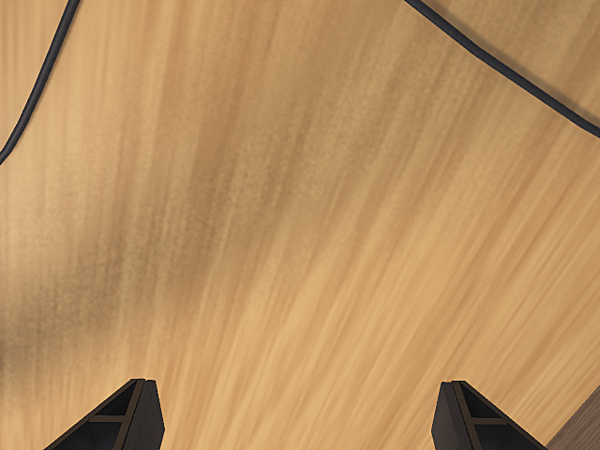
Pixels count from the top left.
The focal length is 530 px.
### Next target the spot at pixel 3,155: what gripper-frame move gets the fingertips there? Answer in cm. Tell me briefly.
12.4 centimeters left, 1.3 centimeters up and 11.8 centimeters forward from the fingertips.

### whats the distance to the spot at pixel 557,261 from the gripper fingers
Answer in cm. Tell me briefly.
That's about 17.8 centimeters.

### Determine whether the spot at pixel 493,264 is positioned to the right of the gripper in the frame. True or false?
True

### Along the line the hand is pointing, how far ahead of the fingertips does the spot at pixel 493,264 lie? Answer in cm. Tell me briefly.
Roughly 12.2 centimeters.

